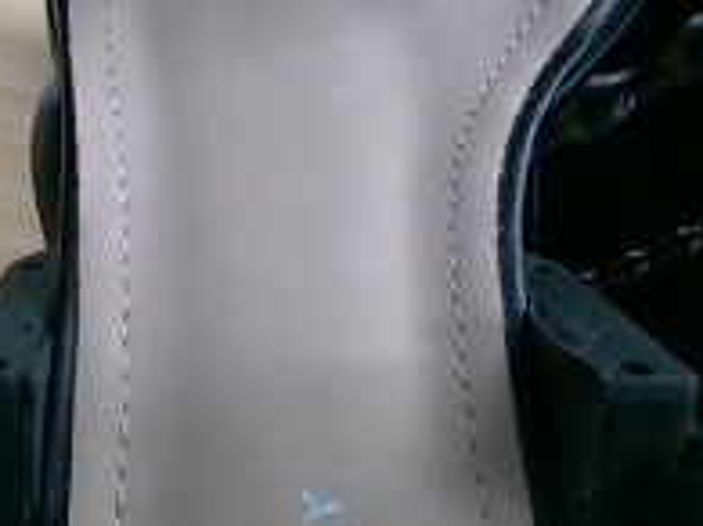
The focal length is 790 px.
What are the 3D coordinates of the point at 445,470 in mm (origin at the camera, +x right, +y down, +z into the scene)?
(10, 22, 84)

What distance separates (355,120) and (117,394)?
0.043 meters

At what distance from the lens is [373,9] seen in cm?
10.0

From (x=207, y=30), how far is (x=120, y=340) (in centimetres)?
4.0

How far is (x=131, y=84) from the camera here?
9.2 centimetres

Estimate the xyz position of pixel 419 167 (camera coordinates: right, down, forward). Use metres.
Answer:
(0.008, -0.011, 0.095)

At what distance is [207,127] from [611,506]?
0.196 feet

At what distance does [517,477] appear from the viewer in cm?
8.4

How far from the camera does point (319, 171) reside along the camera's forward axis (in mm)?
93

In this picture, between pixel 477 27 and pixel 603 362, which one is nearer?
pixel 603 362

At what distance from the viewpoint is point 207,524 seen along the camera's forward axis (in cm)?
7.8

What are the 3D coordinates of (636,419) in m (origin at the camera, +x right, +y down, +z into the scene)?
(0.026, 0.015, 0.077)

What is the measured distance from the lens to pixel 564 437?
0.083 m

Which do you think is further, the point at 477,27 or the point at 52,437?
the point at 477,27

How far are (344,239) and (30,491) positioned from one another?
44 mm

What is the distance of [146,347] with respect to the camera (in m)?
0.084

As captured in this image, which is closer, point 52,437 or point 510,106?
point 52,437

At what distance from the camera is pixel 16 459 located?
71 mm

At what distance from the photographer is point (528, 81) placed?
99 mm

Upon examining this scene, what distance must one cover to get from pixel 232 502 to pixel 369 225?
35 millimetres

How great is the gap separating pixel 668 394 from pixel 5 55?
1.264 feet
